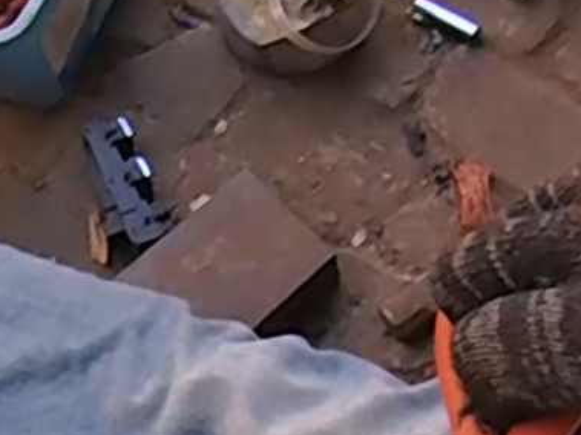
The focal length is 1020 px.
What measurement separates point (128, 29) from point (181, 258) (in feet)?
0.92

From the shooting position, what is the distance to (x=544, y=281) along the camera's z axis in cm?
23.8

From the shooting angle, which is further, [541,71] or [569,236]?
[541,71]

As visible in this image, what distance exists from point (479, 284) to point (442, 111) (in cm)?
71.6

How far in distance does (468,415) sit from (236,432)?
342 mm

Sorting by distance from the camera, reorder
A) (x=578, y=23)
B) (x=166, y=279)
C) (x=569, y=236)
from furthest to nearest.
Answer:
1. (x=578, y=23)
2. (x=166, y=279)
3. (x=569, y=236)

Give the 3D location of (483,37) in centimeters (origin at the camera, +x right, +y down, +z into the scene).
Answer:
(18.5, -17.2, 95.8)

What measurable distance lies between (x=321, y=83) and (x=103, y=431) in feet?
1.48

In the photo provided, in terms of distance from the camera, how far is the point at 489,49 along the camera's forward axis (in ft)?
3.13

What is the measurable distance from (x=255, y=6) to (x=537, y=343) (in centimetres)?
73.3

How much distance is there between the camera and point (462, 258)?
0.25 metres

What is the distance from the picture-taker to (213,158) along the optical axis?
95.0 cm

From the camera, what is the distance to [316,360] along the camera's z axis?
60.5 centimetres

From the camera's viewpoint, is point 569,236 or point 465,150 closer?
point 569,236

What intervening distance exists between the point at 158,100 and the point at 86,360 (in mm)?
395

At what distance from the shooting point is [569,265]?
0.762ft

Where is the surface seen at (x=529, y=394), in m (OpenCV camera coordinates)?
(0.054, 0.040, 0.230)

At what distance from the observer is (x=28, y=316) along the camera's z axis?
2.214 feet

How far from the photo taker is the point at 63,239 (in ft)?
3.03

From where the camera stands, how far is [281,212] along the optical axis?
34.11 inches

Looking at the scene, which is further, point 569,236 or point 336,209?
point 336,209

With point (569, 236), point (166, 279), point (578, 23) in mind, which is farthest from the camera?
point (578, 23)

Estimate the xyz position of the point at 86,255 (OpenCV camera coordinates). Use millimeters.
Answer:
(-181, 33, 917)
